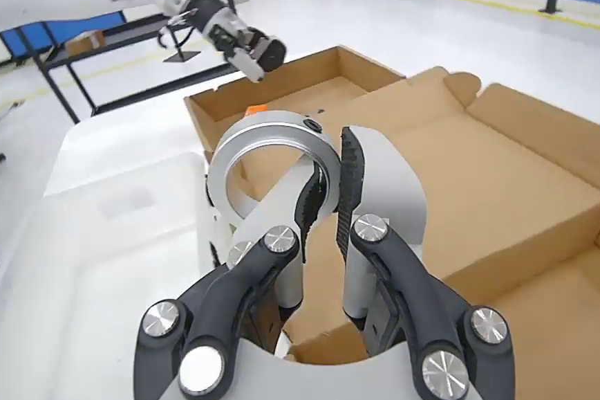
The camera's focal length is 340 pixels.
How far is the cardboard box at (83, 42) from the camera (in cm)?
143.6
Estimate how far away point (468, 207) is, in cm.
31.1
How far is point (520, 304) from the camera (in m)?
0.291
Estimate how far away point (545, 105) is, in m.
0.337
